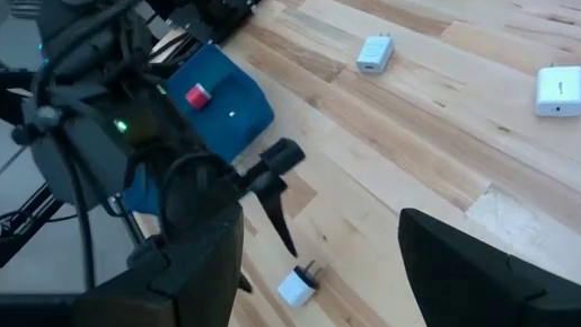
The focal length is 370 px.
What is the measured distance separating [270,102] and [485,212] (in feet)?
1.134

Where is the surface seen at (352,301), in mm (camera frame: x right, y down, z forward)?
(66, 147, 390)

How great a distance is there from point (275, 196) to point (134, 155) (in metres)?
0.132

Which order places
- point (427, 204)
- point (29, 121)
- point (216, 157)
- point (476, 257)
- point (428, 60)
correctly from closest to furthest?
point (476, 257), point (29, 121), point (216, 157), point (427, 204), point (428, 60)

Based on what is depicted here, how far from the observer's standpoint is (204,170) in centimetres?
27.8

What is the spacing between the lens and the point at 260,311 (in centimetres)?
43.1

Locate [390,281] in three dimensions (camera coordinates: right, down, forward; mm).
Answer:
(105, 123, 383)

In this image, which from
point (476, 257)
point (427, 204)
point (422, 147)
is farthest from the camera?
point (422, 147)

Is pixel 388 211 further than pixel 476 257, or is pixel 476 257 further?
pixel 388 211

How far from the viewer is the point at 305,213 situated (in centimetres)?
46.3

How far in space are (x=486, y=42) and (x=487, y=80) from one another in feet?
0.200

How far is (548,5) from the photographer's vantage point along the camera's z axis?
17.56 inches

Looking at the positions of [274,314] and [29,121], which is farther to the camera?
[274,314]

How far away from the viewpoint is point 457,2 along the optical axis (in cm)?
50.9

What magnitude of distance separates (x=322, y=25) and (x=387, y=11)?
0.358ft

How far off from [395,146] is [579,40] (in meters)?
0.233

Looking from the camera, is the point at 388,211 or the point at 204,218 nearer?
the point at 204,218

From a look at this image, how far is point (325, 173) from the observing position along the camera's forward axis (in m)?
0.478

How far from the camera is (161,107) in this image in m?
0.301

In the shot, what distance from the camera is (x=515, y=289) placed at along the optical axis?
0.061 meters

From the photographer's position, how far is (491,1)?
48.5 centimetres

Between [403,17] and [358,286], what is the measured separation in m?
0.392

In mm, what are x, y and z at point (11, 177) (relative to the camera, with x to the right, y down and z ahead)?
(-2039, 103, 2635)
